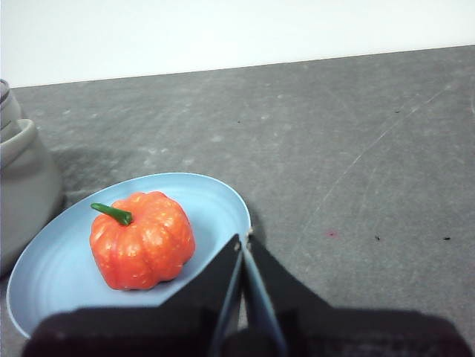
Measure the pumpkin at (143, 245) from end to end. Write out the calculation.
Physical span ≈ 7.7 cm
Opposite edges: (124, 198), (159, 282)
Span in pixels = √((159 - 124)² + (282 - 198)²) = 91 px
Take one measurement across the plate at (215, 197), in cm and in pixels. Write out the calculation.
Physical span ≈ 20.0 cm
Opposite edges: (11, 274), (249, 217)
Span in pixels = √((249 - 11)² + (274 - 217)²) = 245 px
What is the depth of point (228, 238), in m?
0.302
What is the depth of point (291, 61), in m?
0.736
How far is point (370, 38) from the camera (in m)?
0.680
